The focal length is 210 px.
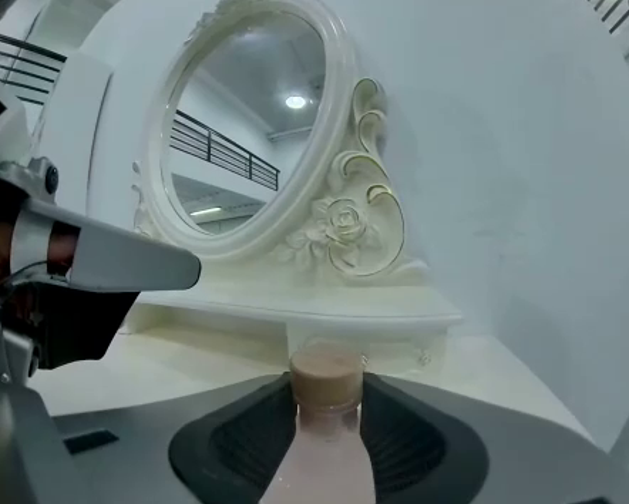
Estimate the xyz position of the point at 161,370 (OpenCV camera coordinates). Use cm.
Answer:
(-21.7, 16.1, 24.1)

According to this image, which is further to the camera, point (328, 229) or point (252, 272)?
point (252, 272)

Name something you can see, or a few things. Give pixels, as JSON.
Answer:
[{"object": "small container", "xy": [322, 473]}]

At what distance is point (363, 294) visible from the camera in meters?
0.270

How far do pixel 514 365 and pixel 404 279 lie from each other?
0.606ft

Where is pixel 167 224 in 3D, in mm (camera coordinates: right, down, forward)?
(-322, -64, 423)

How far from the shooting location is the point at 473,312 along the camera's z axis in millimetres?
273

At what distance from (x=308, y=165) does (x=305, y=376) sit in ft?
0.966

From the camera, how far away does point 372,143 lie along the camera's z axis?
294 millimetres

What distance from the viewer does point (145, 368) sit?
243mm

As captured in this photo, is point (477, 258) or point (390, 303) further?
point (477, 258)

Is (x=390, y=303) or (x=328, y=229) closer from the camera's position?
(x=390, y=303)

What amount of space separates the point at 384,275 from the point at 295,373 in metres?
0.230

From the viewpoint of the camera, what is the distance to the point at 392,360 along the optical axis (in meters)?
0.178

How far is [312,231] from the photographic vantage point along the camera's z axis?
12.82 inches

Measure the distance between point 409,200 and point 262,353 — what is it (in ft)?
1.052

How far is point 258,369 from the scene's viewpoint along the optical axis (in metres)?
0.258

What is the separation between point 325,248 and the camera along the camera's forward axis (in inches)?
12.55
